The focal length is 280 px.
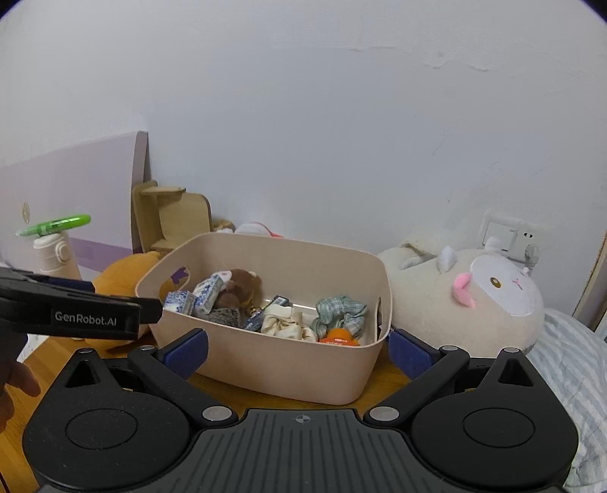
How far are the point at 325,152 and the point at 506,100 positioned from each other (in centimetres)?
38.3

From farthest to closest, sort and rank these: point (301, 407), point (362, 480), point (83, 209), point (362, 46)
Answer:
1. point (83, 209)
2. point (362, 46)
3. point (301, 407)
4. point (362, 480)

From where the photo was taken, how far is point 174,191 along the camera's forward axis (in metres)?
0.558

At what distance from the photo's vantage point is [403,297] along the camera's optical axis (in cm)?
34.7

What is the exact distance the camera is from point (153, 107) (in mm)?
534

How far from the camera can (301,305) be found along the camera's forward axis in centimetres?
46.0

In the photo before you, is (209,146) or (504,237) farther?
(209,146)

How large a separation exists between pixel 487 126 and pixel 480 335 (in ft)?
1.285

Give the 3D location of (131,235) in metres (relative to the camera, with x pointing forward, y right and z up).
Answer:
(0.601, -0.421, 0.076)

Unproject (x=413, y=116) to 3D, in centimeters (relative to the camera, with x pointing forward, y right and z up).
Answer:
(43.7, 20.0, 27.4)

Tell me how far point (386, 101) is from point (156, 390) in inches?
21.07

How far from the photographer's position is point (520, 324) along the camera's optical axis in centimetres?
27.6

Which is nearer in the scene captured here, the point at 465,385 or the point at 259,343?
the point at 465,385

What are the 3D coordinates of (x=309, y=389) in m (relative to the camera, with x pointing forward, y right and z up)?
(0.283, 0.007, -0.131)

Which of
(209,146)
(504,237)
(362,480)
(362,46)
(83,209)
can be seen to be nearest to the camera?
(362,480)

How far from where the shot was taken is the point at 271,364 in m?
0.269

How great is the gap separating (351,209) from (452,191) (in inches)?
8.16

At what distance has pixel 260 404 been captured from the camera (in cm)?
30.3

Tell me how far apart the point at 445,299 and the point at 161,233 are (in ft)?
2.130

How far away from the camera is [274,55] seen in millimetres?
437

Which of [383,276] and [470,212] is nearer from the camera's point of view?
[383,276]

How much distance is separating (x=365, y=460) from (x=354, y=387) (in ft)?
0.845

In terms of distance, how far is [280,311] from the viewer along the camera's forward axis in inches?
14.10
